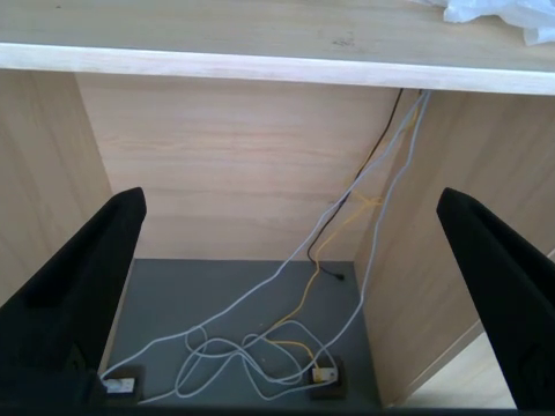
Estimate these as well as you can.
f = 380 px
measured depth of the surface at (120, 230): 0.098 m.
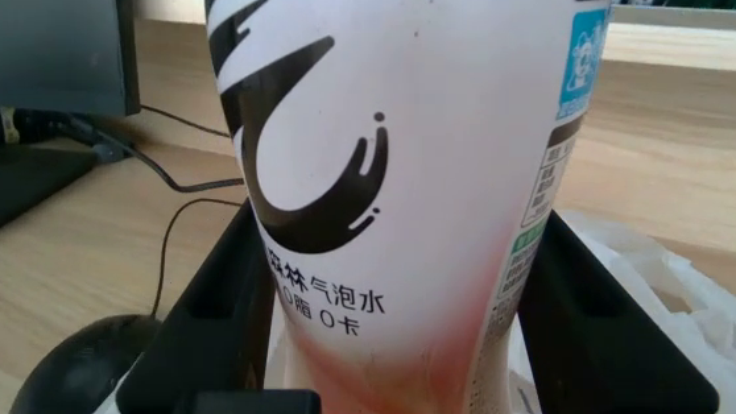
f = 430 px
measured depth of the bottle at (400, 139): 0.062 m.
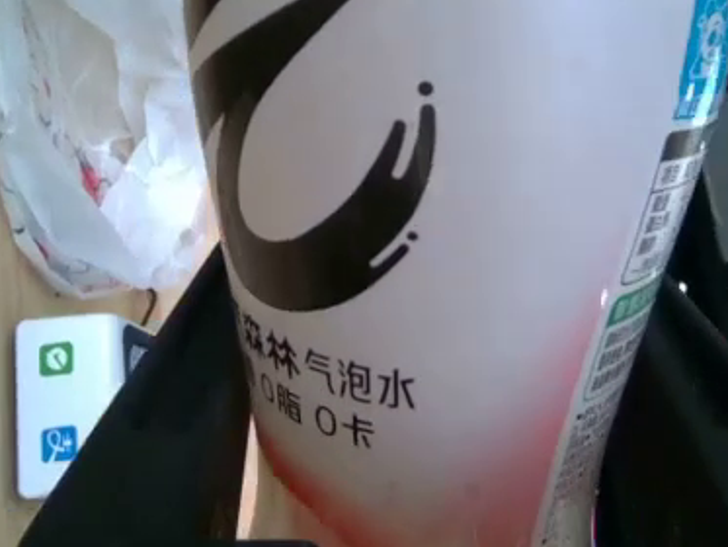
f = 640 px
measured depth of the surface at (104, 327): 0.326 m.
